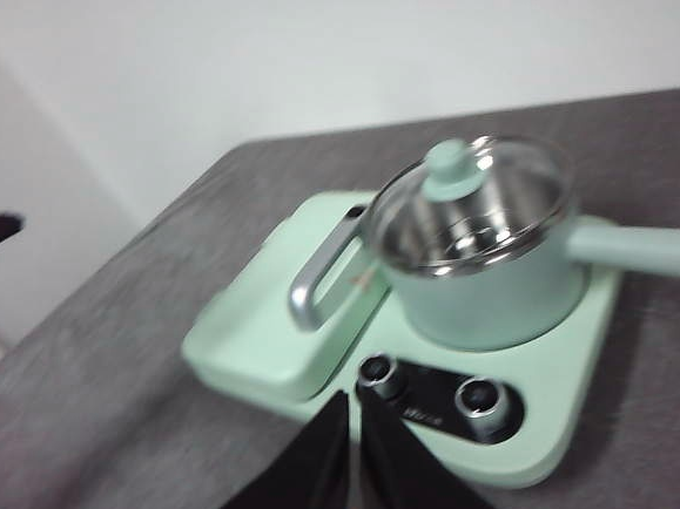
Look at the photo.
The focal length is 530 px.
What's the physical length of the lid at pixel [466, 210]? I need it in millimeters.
156mm
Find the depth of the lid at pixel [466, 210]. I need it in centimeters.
42.8cm
